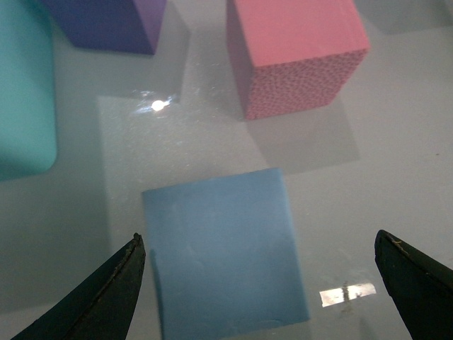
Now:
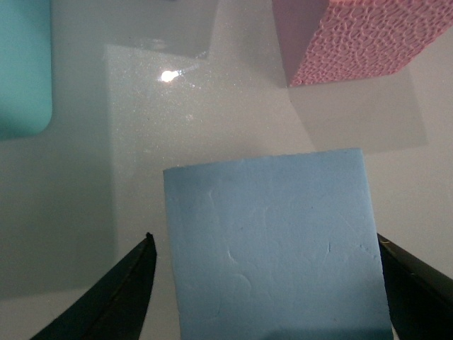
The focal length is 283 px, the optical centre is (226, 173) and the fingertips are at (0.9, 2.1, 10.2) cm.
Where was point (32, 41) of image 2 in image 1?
[41, 100]
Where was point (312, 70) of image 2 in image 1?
[259, 108]
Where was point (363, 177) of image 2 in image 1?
[282, 188]
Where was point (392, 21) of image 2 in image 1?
[306, 73]
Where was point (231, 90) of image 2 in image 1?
[199, 126]
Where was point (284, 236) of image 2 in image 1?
[227, 232]
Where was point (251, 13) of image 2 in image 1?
[213, 64]
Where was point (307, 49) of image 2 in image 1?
[249, 95]
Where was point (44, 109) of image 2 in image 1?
[50, 152]
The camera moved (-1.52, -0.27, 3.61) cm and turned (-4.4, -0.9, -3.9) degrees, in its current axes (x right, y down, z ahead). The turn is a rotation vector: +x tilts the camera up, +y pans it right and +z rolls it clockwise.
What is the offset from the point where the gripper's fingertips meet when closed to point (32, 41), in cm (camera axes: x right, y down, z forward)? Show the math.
Match in image 1: (41, 100)
Lens distortion: small
With the camera's turn undone = (41, 100) rotated by (4.4, 0.9, 3.9) degrees = (49, 65)
Shift in y = 65 - 41 = 24 px
Pixels from centre = 65 - 173 = -108 px
Depth = (focal length * move down - pixels from centre * move ahead) / shift = (283 * (-0.27) - (-108) * 3.61) / 24 = (-76.41 - (-389.88)) / 24 = 313.47 / 24 = 13.1 cm
Right of the camera = (x - centre x) * depth / focal length = (32 - 226) * 13.1 / 283 = -9.0 cm
Down from the camera = (y - centre y) * depth / focal length = (41 - 173) * 13.1 / 283 = -6.1 cm
Offset = (right, down, depth) - fingertips = (-9.0, -6.1, 13.1) - (0.9, 2.1, 10.2) = (-9.9, -8.2, 2.9) cm
Between the fingers? no
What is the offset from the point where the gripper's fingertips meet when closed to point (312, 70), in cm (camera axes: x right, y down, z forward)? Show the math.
Match in image 1: (259, 108)
Lens distortion: small
With the camera's turn undone = (259, 108) rotated by (4.4, 0.9, 3.9) degrees = (269, 87)
Shift in x = 269 - 312 = -43 px
Pixels from centre = 269 - 226 = 43 px
Depth = (focal length * move right - pixels from centre * move ahead) / shift = (283 * (-1.52) - 43 * 3.61) / (-43) = (-430.16 - 155.23) / (-43) = -585.39 / (-43) = 13.6 cm
Right of the camera = (x - centre x) * depth / focal length = (312 - 226) * 13.6 / 283 = 4.1 cm
Down from the camera = (y - centre y) * depth / focal length = (70 - 173) * 13.6 / 283 = -4.9 cm
Offset = (right, down, depth) - fingertips = (4.1, -4.9, 13.6) - (0.9, 2.1, 10.2) = (3.2, -7.0, 3.4) cm
Between the fingers? no
